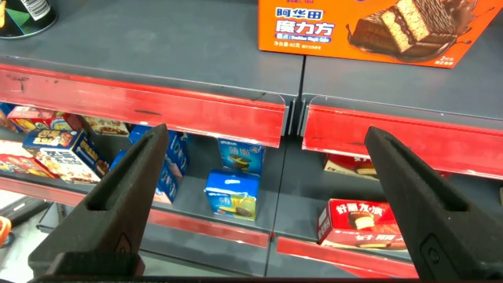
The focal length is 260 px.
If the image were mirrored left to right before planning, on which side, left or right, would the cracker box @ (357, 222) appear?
left
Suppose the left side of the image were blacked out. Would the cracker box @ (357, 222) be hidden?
no
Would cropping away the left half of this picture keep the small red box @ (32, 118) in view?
no
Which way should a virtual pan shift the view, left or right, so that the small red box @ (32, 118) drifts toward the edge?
right
